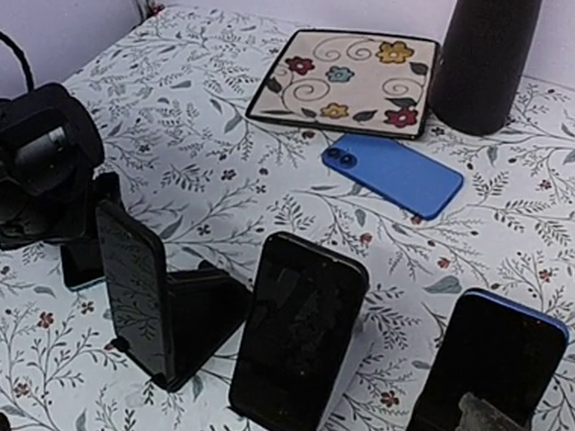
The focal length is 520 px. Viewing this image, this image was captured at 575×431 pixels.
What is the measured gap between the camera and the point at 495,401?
283mm

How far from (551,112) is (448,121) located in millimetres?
143

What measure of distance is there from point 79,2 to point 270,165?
534mm

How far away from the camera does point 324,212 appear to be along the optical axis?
1.682ft

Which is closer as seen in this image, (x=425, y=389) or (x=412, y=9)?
(x=425, y=389)

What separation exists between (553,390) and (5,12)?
2.873 feet

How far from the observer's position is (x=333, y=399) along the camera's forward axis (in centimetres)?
37.5

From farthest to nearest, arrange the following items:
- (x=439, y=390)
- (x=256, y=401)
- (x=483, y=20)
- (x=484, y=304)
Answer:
(x=483, y=20) > (x=256, y=401) > (x=439, y=390) > (x=484, y=304)

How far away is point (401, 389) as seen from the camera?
382mm

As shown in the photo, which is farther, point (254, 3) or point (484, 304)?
point (254, 3)

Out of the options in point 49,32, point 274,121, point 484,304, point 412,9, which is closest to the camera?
point 484,304

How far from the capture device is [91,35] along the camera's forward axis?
861mm

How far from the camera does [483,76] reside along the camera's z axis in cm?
48.9

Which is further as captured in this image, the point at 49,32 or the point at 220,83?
the point at 49,32

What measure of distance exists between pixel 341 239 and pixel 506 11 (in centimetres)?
26.8

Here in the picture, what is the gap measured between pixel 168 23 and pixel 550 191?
0.670 metres

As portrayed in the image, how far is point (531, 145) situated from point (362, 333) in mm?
298

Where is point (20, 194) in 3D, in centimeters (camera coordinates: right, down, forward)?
(-20.1, -1.4, 35.3)

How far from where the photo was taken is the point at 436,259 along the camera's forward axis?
0.457 m

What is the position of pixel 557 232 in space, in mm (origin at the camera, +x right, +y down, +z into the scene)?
(262, 19, 455)

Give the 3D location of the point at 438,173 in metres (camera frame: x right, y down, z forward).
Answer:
(0.156, -0.042, 0.519)

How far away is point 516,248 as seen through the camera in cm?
45.1

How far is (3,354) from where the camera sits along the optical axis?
17.19 inches
